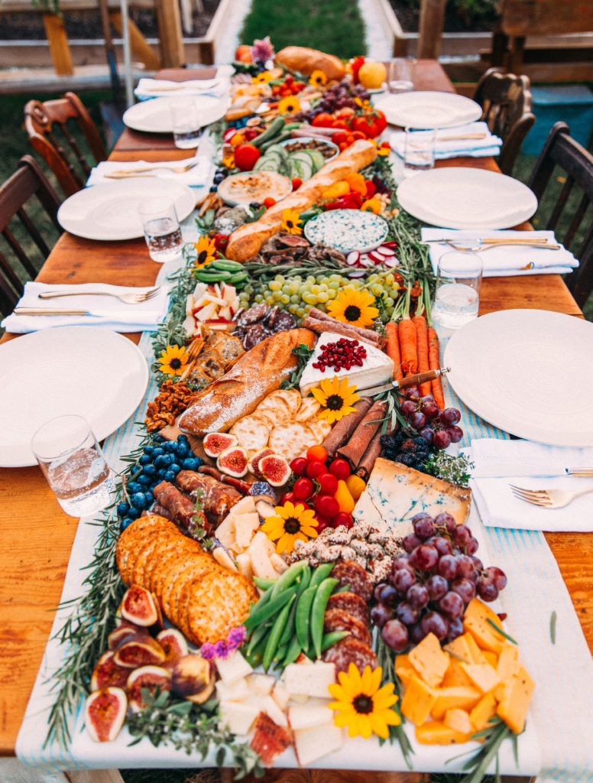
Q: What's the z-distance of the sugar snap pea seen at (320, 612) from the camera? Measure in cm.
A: The sugar snap pea seen at (320, 612) sits about 80.8 cm away.
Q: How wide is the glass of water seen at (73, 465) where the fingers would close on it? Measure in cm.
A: That'd be about 7.3 cm.
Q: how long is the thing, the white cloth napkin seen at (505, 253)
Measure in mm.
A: It's about 247 mm long.
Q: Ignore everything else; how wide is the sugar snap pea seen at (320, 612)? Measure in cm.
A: 1.5 cm, roughly.
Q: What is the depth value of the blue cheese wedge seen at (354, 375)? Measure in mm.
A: The blue cheese wedge seen at (354, 375) sits about 1041 mm away.
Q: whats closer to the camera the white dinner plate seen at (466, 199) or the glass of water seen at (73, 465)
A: It looks like the glass of water is nearer.
